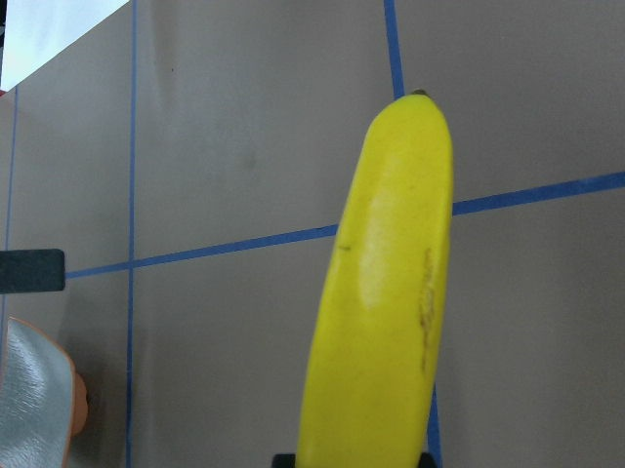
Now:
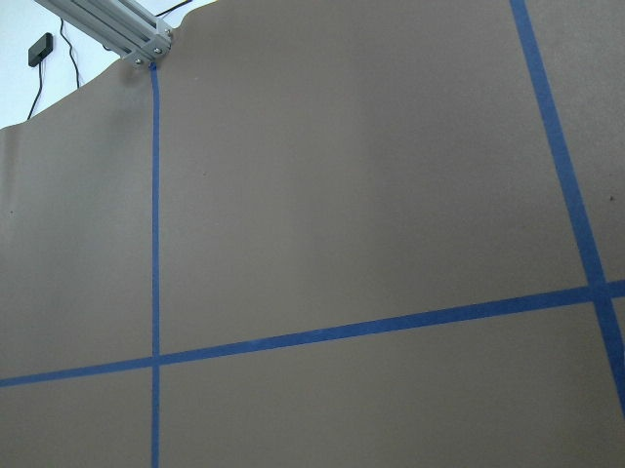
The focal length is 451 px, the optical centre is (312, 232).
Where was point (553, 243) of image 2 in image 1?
out of view
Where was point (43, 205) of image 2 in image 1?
[217, 55]
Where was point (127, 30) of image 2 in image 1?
out of view
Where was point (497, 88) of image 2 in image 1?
out of view
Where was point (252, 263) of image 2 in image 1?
[574, 80]
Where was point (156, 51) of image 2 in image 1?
out of view
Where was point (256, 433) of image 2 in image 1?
[597, 293]
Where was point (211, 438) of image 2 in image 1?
[516, 301]
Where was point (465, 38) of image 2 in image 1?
out of view
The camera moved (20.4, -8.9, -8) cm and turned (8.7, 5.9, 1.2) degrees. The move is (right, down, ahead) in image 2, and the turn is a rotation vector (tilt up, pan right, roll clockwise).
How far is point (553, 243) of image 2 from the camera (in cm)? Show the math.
Match in image 1: out of view, so can't triangulate
Estimated depth: about 30.0 cm
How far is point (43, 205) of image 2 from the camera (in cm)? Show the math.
Match in image 1: (217, 55)
Lens distortion: small
With the camera's turn undone = (217, 55) rotated by (-8.7, -5.9, -1.2) degrees = (170, 129)
Disparity in x = 170 - 43 = 127 px
Pixels from centre = 170 - 312 = -142 px
Depth = (focal length * move right - pixels from centre * move ahead) / disparity = (451 * 20.4 - (-142) * (-8)) / 127 = (9200.4 - 1136) / 127 = 8064.4 / 127 = 63.5 cm
